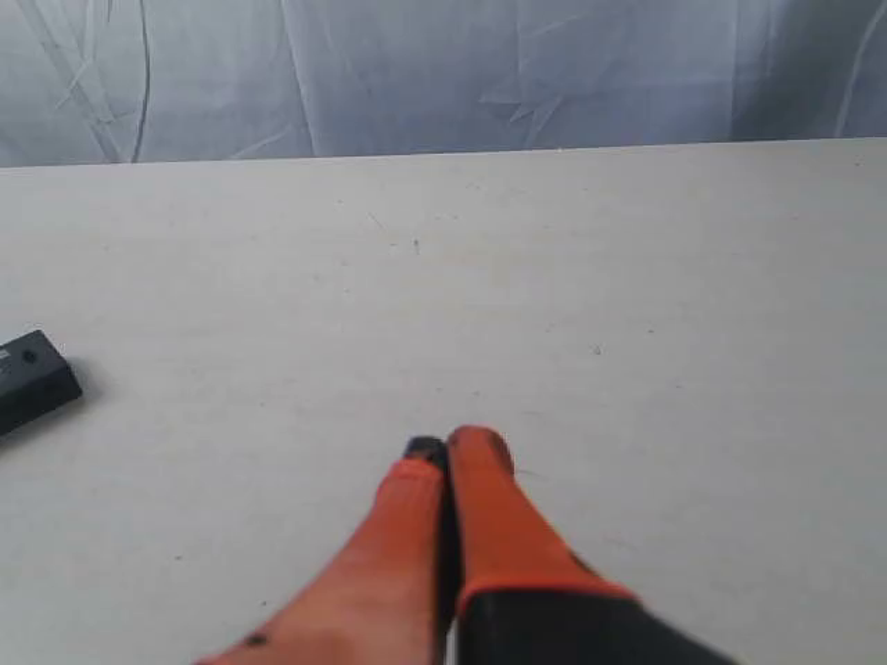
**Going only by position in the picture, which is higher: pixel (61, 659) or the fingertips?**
The fingertips.

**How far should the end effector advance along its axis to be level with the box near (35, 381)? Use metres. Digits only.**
0.255

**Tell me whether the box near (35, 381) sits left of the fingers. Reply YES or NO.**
YES.

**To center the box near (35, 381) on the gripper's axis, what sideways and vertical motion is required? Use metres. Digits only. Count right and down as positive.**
(-0.230, 0.105)

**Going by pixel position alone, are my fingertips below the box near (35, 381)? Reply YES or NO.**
YES.

